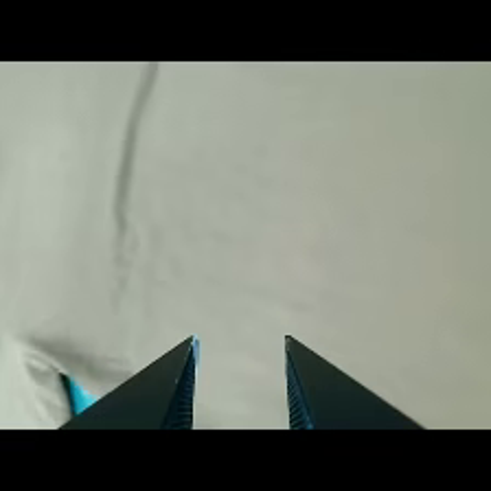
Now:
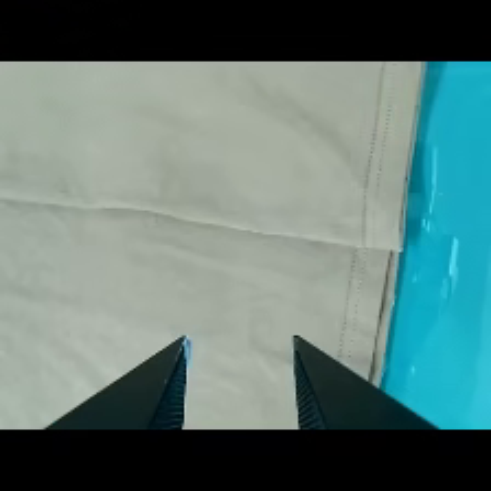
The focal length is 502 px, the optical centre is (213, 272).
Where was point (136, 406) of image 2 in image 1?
on the gripper
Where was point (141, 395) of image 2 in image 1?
on the gripper
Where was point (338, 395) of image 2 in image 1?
on the gripper
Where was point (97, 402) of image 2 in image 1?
on the gripper
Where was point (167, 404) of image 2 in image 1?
on the gripper
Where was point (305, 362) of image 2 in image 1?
on the gripper
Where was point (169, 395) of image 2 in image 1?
on the gripper
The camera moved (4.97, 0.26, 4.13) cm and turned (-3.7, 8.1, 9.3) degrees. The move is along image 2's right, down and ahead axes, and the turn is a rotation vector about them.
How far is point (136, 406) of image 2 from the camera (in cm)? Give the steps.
In image 1: it moves with the camera, so can't triangulate
Estimated depth ≈ 11.6 cm
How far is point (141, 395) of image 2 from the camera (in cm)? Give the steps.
In image 1: it moves with the camera, so can't triangulate
Estimated depth ≈ 12.2 cm
